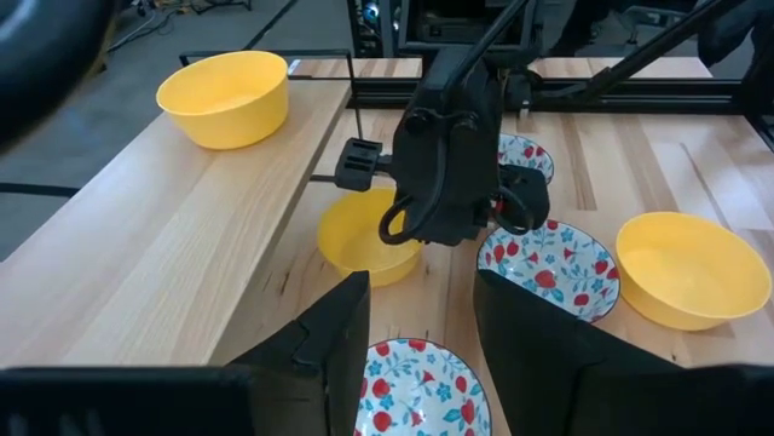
For the floral bowl at 520,151 to end up at the yellow mini bowl at 353,248, does it shift right or left?
Answer: left
To get the yellow mini bowl at 353,248 onto the floral bowl at 520,151, is the required image direction down or up?
Answer: up
